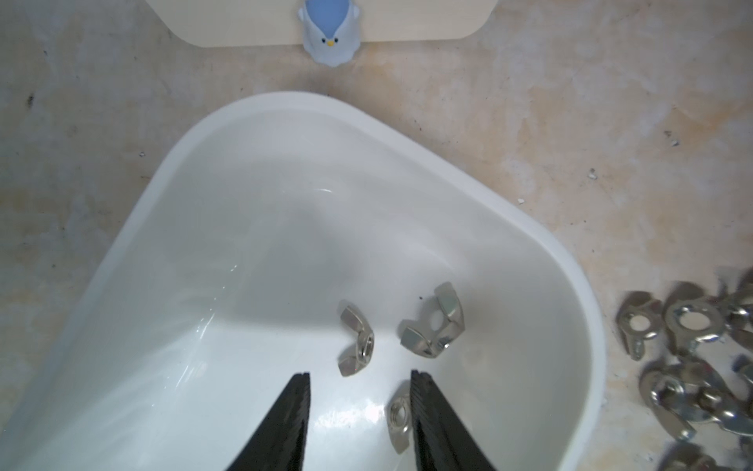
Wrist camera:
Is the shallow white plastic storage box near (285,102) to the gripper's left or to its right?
left

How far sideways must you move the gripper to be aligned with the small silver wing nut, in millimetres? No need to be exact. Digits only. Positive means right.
17

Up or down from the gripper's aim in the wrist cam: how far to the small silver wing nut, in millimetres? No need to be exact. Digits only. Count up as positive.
-60

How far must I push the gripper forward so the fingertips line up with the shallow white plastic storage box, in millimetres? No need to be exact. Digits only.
34

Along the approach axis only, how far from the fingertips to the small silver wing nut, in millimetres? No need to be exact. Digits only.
23

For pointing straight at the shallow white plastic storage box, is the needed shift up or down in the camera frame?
up

